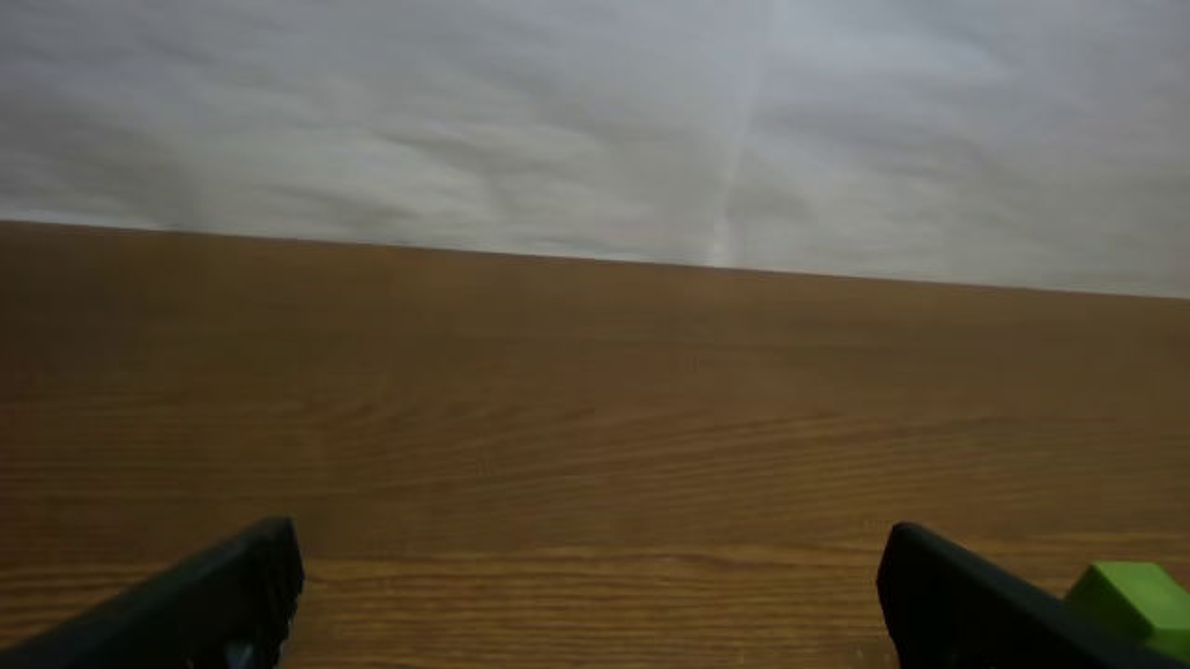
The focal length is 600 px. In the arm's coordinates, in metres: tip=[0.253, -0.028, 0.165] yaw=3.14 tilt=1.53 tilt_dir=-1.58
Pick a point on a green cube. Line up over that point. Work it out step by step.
Green cube: at (1135, 599)
Going straight down, the gripper lands: below the image
Offset right in the image ≈ 0.203 m
Offset up in the image ≈ 0.077 m
Image right, in the arm's axes = (cos(yaw), sin(yaw)) = (cos(3.14), sin(3.14)) = (-1.000, 0.002)
Image up, in the arm's axes = (-sin(yaw), cos(yaw)) = (-0.002, -1.000)
Move = offset right · image right + offset up · image up = 0.203 · (-1.000, 0.002) + 0.077 · (-0.002, -1.000) = (-0.203, -0.077) m
Goal = tip + move = (0.253, -0.028) + (-0.203, -0.077) = (0.050, -0.105) m
Length of the move = √((-0.203)² + (-0.077)²) = 0.217 m
Already lined up (within 0.02 m)? 0.217 ≥ 0.02, so no
